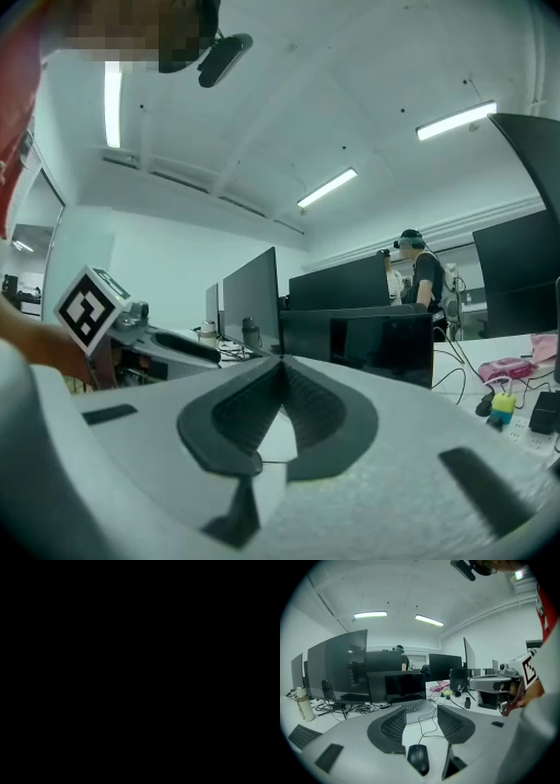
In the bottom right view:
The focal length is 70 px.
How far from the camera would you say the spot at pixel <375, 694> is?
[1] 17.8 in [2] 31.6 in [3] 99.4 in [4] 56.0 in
1

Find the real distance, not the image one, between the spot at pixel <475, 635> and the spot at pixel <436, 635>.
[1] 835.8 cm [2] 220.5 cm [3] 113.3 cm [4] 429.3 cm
2

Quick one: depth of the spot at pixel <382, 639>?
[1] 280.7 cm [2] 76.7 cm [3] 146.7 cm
1

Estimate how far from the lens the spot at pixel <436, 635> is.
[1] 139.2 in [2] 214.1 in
1

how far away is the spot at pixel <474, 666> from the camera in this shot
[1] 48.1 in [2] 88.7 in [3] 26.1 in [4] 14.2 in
3

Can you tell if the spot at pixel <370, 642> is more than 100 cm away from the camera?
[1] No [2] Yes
2

